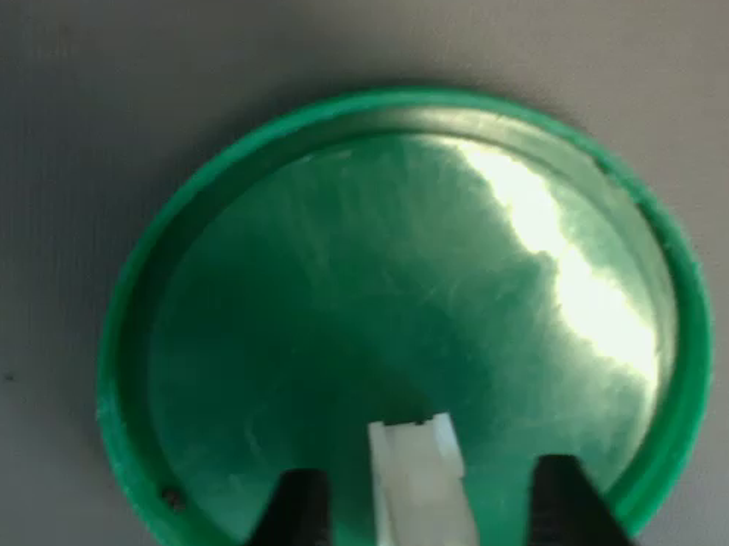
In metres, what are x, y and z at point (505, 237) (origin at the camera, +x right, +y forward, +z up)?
(0.020, 0.125, 0.005)

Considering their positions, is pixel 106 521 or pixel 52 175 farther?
pixel 106 521

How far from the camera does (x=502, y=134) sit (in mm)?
119

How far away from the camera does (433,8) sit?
0.116 meters

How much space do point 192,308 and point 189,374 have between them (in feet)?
0.035

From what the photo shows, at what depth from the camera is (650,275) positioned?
12.9 centimetres

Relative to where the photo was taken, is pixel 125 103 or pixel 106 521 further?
pixel 106 521

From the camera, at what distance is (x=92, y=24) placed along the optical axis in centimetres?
11.4

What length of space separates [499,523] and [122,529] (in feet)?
0.199

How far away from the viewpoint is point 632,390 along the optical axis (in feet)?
0.445

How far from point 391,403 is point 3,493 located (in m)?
0.062

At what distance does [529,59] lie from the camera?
119 millimetres

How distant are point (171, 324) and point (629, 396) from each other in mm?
69

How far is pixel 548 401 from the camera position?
0.445 feet

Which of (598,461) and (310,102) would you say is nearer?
(310,102)

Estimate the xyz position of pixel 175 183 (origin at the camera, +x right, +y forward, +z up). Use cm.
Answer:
(-2.6, 12.3, 1.2)

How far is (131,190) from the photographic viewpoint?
12.3 cm

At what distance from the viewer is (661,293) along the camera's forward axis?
0.130 meters

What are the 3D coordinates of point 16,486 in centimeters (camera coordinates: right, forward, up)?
(-5.4, 14.0, -3.3)
